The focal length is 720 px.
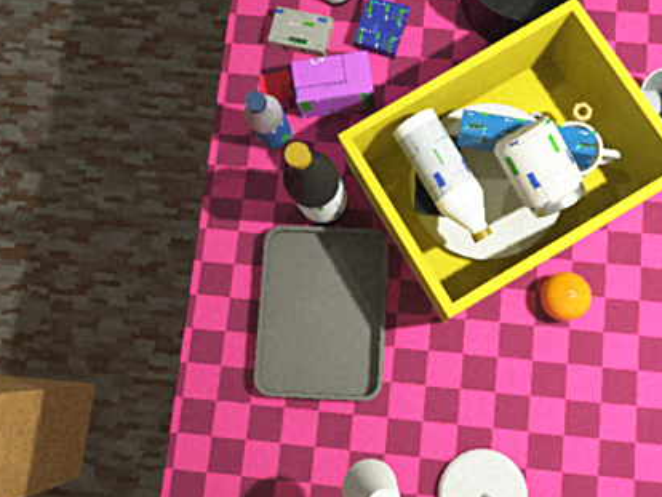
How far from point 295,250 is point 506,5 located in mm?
548

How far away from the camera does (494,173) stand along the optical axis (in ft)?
3.62

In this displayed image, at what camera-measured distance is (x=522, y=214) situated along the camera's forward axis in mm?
1092

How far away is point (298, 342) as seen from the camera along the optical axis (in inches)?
45.32

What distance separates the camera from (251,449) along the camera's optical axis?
1138 mm

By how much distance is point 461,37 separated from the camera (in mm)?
1197

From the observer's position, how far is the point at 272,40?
120.3cm

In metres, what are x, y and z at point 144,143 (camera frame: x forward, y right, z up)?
(2.085, -0.529, 0.302)

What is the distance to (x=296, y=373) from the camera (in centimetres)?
114.5

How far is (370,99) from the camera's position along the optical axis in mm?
1156

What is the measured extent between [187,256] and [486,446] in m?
1.15

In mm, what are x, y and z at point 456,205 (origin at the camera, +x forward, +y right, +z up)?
(990, 175, 60)

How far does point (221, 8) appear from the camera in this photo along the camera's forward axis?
6.955 feet

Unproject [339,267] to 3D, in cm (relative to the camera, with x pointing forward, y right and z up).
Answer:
(116.1, 1.4, -3.1)
